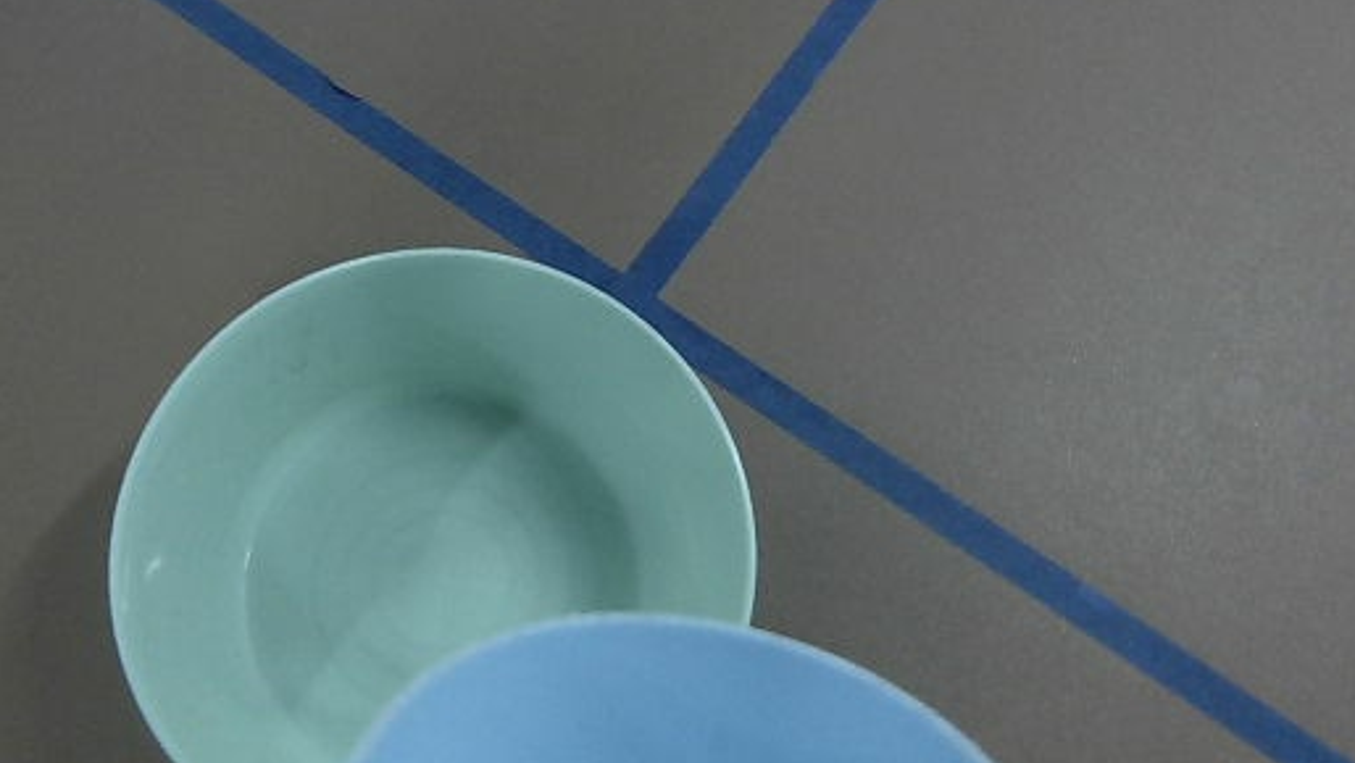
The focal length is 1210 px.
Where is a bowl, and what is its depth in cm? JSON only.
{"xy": [438, 448], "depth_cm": 27.5}
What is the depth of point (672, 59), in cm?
32.5
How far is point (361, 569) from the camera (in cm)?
26.5
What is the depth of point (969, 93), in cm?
32.5
